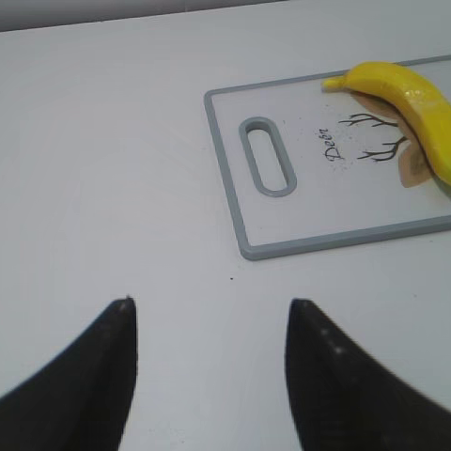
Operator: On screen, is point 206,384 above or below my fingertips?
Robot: below
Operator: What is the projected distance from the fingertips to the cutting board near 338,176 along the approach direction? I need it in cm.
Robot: 32.0 cm
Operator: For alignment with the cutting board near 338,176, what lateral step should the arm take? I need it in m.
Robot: right by 0.124 m
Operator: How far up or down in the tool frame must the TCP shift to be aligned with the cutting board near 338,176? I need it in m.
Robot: down by 0.049 m
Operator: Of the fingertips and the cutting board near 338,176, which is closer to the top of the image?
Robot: the cutting board near 338,176
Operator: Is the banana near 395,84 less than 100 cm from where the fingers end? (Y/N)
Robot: Y
